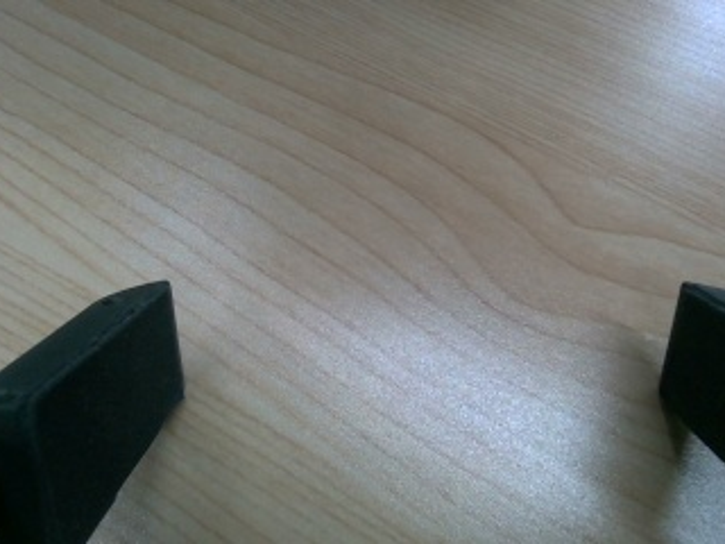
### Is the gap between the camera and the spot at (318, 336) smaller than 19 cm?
Yes.

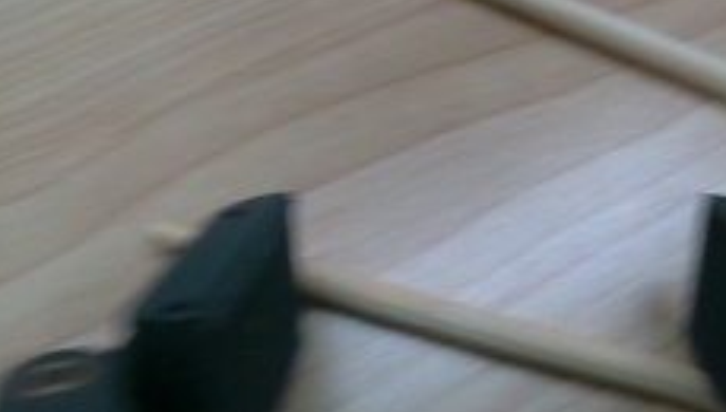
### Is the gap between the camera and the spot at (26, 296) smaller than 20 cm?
Yes.

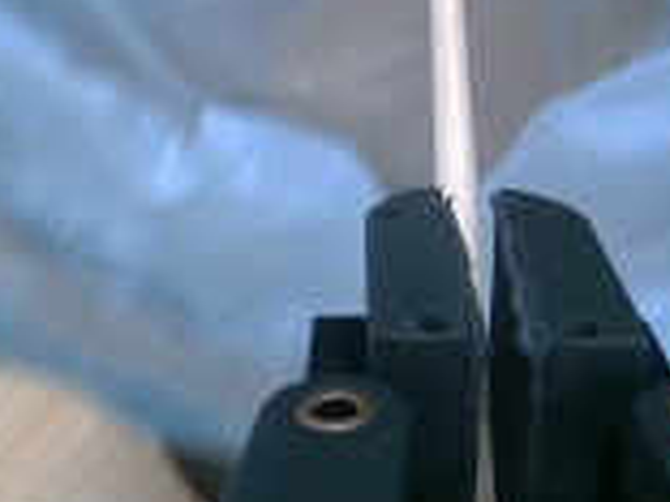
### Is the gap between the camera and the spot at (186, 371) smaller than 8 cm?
No.

